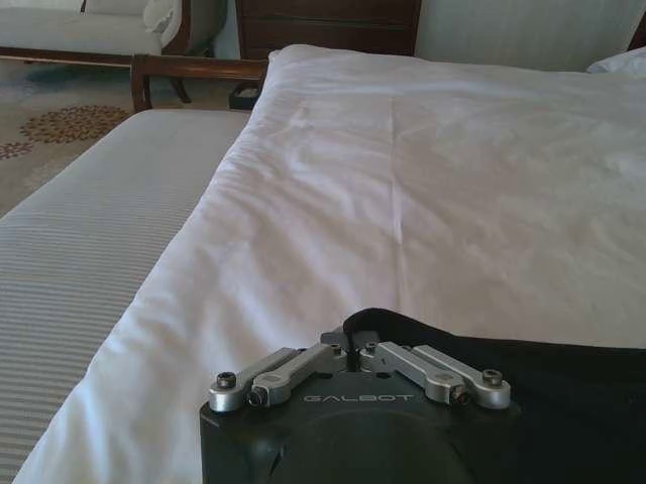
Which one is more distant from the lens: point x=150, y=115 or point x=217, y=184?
point x=150, y=115
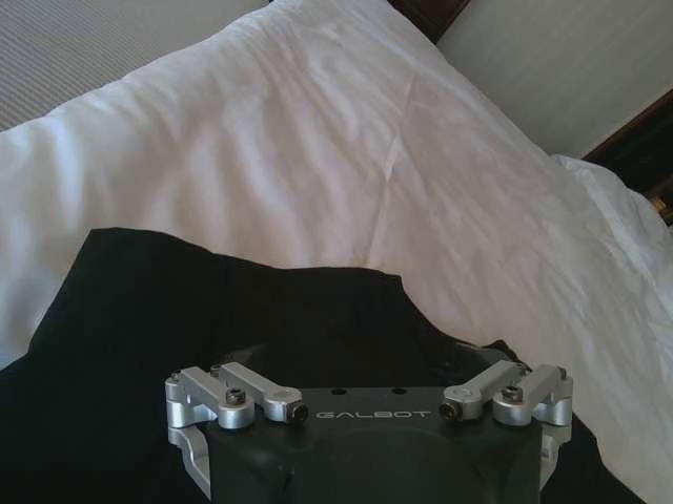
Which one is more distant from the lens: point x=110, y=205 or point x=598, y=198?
point x=598, y=198
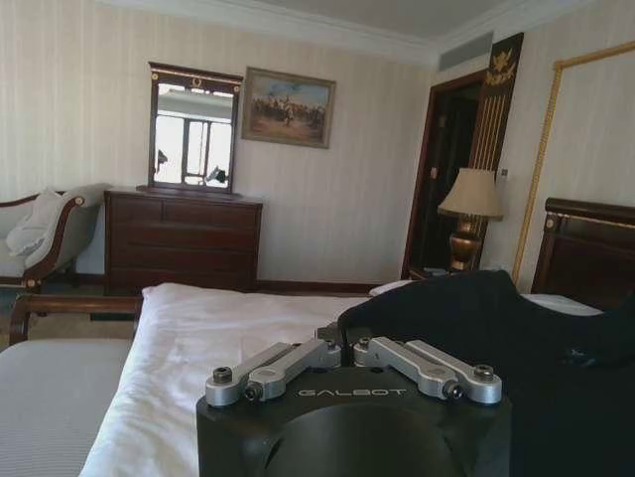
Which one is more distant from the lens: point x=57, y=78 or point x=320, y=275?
point x=320, y=275
